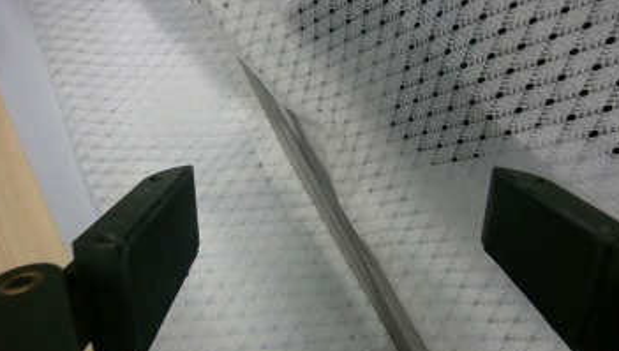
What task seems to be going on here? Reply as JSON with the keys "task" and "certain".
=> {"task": "handling a piece of fabric with a gripper", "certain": false}
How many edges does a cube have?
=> A cube has twelve edges.
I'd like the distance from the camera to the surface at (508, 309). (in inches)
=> Along the camera's viewing axis, the surface at (508, 309) is 5.7 inches out.
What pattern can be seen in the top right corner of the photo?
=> There are rows of small dark holes, like a mesh.
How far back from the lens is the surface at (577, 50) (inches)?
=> The scene depth at the surface at (577, 50) is 5.8 inches.
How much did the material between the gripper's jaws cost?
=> I can't tell what it cost from a photo.
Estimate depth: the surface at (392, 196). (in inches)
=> From the viewpoint of this photo, the surface at (392, 196) is 6.4 inches away.
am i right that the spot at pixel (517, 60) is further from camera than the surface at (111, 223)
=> Yes.
